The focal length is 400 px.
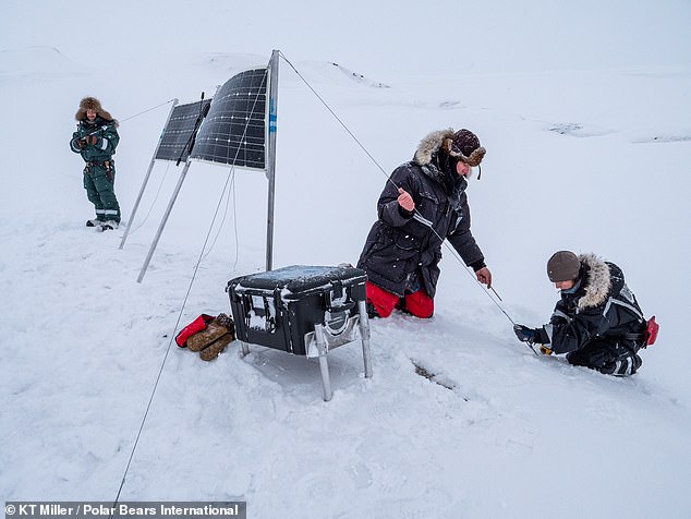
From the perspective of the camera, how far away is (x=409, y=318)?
3.55 m

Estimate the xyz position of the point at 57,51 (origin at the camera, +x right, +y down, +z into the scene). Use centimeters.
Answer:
(-1690, -1217, 2361)

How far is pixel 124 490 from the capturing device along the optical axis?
64.6 inches

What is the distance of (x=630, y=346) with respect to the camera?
8.77ft

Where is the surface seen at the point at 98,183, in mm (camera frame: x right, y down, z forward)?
(-3527, -1082, 5754)

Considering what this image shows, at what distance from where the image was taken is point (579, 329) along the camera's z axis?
2604mm

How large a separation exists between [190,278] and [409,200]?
2.40 meters

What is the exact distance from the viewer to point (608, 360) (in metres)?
2.70

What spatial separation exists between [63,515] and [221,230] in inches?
196

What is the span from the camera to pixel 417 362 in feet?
8.93

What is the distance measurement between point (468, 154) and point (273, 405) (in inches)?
88.4

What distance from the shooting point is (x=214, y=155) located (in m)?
3.39

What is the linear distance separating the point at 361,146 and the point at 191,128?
14.7 ft

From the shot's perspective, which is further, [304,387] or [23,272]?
[23,272]

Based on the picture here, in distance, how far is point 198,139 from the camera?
12.1 ft

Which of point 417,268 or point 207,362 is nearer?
point 207,362

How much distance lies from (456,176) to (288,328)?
189cm

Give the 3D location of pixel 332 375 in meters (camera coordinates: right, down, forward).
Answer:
(-0.08, 0.71, 2.45)

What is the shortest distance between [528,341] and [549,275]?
547 millimetres

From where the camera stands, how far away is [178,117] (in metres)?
4.85

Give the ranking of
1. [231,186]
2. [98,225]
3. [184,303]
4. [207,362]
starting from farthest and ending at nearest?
[231,186]
[98,225]
[184,303]
[207,362]

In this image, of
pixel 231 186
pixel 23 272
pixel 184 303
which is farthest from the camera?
pixel 231 186

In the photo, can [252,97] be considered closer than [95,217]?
Yes
